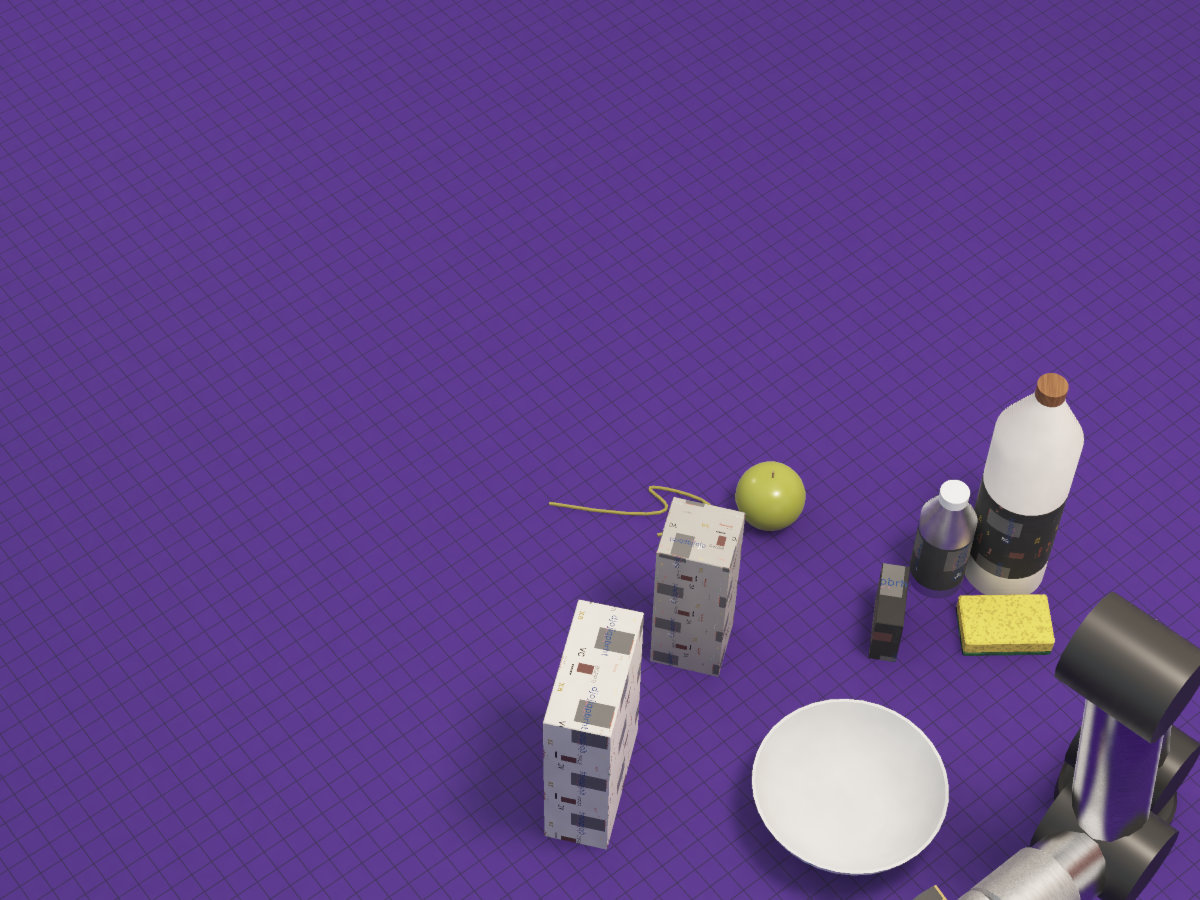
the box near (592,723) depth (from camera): 2.1 metres
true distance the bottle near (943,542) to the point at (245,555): 0.7 metres
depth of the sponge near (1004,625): 2.4 metres
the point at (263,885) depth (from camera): 2.2 metres
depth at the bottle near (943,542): 2.3 metres
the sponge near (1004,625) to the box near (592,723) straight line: 0.5 metres
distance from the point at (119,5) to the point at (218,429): 0.7 metres
